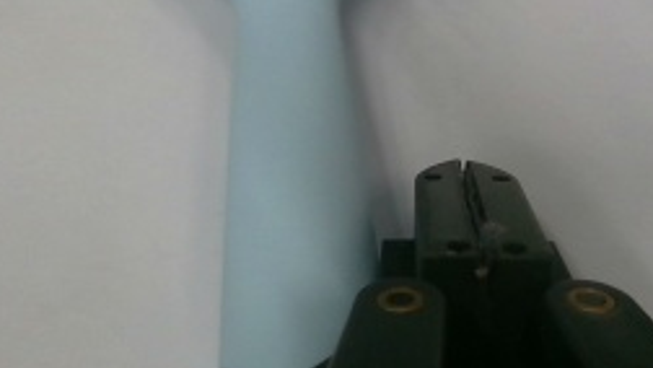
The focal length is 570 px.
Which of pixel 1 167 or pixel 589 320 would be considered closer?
pixel 589 320

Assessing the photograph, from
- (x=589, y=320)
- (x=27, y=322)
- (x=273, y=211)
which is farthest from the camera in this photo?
(x=27, y=322)

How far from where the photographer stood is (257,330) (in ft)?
0.257

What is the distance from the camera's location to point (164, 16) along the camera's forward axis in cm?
12.9

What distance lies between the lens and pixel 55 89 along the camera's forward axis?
0.125 m

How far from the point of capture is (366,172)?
0.116 meters

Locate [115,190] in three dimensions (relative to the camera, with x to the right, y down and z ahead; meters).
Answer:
(-0.041, 0.001, 0.118)

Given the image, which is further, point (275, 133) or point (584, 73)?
point (584, 73)

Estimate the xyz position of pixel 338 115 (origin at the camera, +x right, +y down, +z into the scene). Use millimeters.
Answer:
(2, -11, 89)

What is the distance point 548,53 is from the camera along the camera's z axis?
12.2cm

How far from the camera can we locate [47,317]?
0.364 feet

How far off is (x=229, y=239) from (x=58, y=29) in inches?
2.42

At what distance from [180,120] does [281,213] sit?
50 mm

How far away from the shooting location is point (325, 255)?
0.263 feet

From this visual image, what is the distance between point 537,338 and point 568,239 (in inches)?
1.99

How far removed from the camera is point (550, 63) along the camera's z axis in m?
0.121

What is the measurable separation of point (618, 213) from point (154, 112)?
99 mm

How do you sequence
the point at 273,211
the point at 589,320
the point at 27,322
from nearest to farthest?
1. the point at 589,320
2. the point at 273,211
3. the point at 27,322

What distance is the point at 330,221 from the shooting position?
3.22 inches

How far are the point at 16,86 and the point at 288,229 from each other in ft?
0.257

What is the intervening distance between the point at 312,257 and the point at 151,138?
0.056 metres

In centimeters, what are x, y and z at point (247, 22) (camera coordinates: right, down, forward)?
(-1.4, -3.0, 10.9)

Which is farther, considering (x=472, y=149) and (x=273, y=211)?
(x=472, y=149)
